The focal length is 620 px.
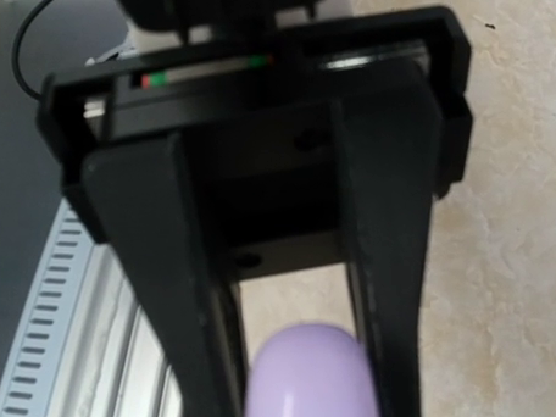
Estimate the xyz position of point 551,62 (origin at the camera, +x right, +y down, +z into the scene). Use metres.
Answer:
(0.251, -0.134, 0.532)

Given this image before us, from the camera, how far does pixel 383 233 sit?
11.3 centimetres

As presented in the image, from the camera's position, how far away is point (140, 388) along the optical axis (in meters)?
0.386

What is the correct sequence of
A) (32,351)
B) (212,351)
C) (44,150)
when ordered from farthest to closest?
(44,150), (32,351), (212,351)

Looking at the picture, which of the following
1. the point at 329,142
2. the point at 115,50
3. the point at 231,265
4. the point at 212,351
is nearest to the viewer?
the point at 212,351

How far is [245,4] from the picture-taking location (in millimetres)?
96

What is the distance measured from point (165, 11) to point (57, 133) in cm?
5.4

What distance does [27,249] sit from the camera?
46.0cm

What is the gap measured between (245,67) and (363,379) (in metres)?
0.073

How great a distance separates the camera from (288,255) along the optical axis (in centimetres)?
17.0

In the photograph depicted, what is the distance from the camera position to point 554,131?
19.00 inches

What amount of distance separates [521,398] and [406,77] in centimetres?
30.0

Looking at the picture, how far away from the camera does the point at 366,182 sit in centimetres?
11.6

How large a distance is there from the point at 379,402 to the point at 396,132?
5.1cm

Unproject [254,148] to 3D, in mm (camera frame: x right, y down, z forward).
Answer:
(-5, -13, 131)

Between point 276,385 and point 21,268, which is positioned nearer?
point 276,385

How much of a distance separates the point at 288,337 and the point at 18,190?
0.457 meters

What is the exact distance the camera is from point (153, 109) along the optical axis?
5.05 inches

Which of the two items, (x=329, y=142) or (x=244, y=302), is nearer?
(x=329, y=142)

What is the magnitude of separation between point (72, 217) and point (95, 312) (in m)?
0.090

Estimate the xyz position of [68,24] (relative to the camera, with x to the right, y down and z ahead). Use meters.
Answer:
(-0.225, -0.195, 0.634)

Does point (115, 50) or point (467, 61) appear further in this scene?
point (115, 50)

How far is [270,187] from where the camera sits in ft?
0.504
